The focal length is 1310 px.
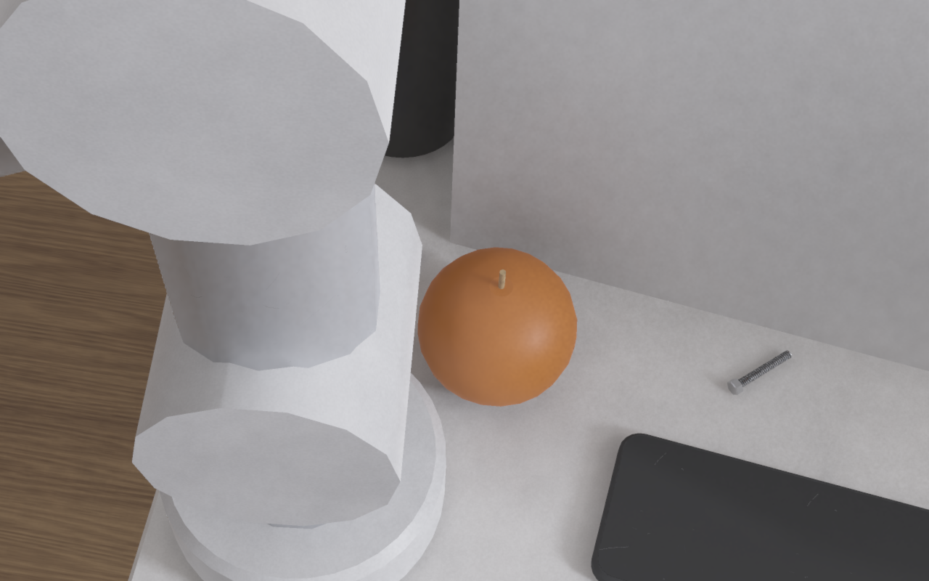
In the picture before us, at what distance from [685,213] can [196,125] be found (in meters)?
0.303

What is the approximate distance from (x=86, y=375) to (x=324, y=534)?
104.4 cm

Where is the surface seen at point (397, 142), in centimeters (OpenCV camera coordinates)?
(-3.2, -7.0, 61.6)

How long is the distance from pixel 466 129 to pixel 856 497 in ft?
0.720

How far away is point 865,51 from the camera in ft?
1.449

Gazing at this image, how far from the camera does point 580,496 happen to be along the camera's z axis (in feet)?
1.768

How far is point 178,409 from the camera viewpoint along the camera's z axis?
1.274 ft

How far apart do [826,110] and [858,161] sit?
0.094ft

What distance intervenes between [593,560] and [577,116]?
0.175 m

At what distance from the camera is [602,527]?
0.523 metres

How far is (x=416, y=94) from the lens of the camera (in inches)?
23.21

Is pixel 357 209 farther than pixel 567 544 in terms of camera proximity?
No

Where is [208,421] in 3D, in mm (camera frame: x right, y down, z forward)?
(-76, 39, 389)

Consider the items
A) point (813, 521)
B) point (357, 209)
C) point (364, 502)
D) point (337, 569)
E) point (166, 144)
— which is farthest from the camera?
point (813, 521)

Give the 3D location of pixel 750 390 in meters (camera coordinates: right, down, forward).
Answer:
(0.124, 0.043, 0.569)

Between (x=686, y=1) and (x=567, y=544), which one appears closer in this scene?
(x=686, y=1)

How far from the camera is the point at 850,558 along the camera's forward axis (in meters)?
0.519

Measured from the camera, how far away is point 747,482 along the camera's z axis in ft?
1.757

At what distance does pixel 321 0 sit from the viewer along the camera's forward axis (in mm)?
256

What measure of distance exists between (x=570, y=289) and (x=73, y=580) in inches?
35.96

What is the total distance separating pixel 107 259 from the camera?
1.551 meters

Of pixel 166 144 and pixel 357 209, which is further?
pixel 357 209

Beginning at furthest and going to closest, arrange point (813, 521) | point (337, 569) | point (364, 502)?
point (813, 521)
point (337, 569)
point (364, 502)
